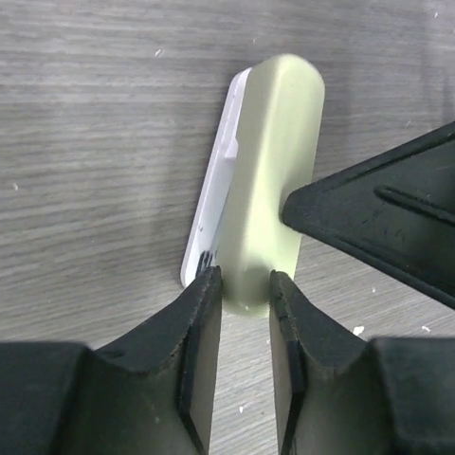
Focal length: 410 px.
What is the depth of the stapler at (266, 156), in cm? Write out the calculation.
Actual size ≈ 10.0 cm
Opposite edges: (227, 310), (292, 55)
Apparent size = √((292 − 227)² + (310 − 55)²) = 263 px
Depth = focal length × actual size / apparent size = 410 × 10.0 / 263 = 15.6 cm
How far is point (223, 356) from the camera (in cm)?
19.8
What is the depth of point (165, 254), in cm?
17.9
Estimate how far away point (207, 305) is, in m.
0.114
